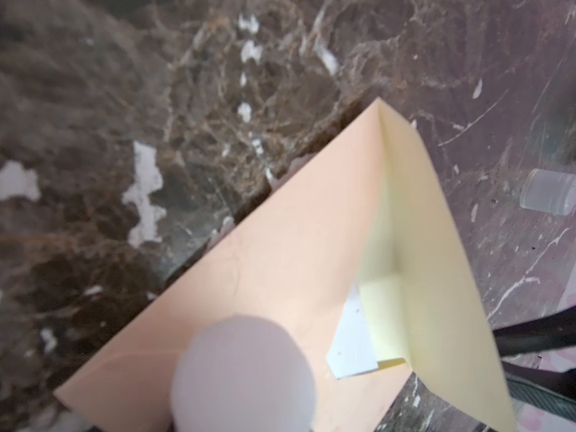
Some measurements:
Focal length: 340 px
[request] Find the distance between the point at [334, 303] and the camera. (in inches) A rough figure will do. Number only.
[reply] 5
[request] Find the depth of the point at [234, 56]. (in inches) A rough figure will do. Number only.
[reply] 3
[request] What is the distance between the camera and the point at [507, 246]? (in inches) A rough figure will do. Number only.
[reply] 11
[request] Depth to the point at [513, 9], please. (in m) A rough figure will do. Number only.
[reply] 0.17
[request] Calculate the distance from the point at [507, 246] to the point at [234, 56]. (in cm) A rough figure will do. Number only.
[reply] 27
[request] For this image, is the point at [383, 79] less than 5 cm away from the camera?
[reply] No
